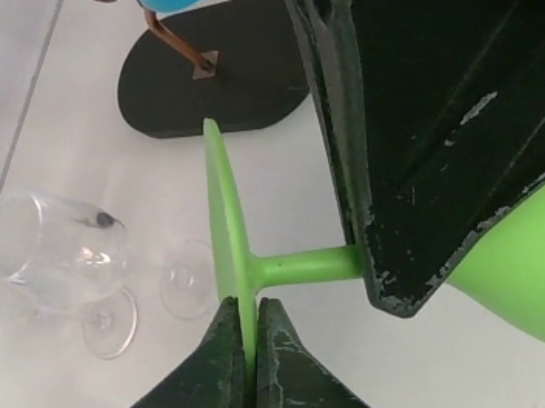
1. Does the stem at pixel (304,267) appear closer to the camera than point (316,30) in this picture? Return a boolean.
False
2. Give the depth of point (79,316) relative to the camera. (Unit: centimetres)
Somewhere near 57.6 centimetres.
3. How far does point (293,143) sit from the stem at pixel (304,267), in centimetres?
They're about 35.9 centimetres apart.
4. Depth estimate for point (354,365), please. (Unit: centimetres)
Approximately 41.7 centimetres.
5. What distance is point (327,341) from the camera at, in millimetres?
433 millimetres from the camera.
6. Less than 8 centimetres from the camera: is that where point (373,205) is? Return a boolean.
False
